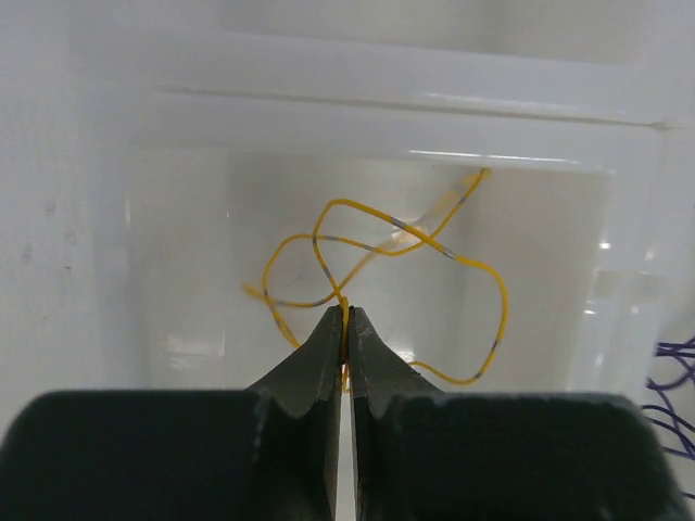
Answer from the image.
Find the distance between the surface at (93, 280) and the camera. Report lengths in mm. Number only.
174
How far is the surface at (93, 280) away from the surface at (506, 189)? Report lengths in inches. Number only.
6.6
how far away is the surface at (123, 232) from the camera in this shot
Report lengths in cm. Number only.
16.9
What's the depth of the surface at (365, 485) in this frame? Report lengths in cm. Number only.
6.2
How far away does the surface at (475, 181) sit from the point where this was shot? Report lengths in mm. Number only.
165
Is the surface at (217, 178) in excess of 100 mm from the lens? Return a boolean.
True
